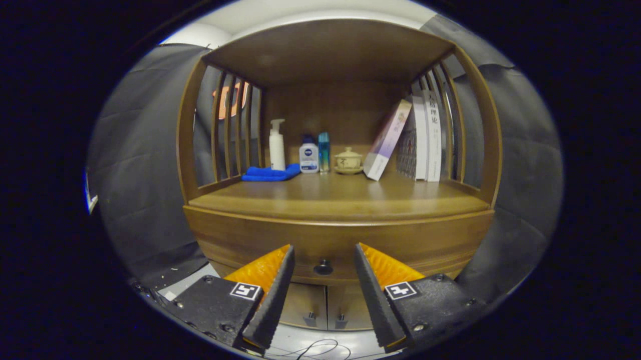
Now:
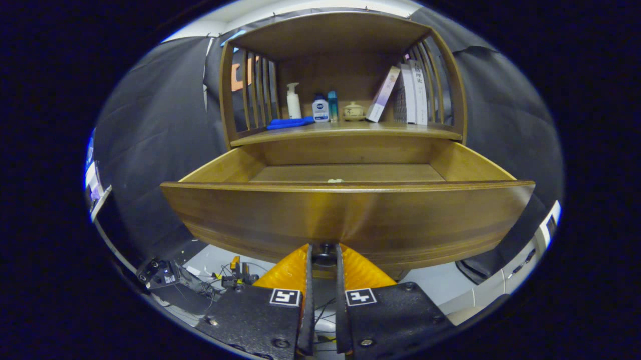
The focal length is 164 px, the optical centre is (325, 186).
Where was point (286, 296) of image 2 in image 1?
on the gripper
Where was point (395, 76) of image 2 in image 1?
[405, 114]
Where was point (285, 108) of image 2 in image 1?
[267, 150]
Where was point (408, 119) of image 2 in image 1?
[418, 174]
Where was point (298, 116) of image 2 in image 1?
[281, 164]
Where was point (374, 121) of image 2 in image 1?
[375, 178]
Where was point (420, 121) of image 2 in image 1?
[432, 177]
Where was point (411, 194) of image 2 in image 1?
moved
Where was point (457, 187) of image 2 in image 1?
moved
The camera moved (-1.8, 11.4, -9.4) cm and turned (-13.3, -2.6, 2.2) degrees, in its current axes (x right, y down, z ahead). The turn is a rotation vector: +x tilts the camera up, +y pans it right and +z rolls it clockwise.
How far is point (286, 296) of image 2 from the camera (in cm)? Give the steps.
Match in image 1: it moves with the camera, so can't triangulate
Estimated depth ≈ 6.4 cm
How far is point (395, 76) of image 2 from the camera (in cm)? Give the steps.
Match in image 1: (405, 114)
Lens distortion: too large to triangulate
Estimated depth ≈ 35.0 cm
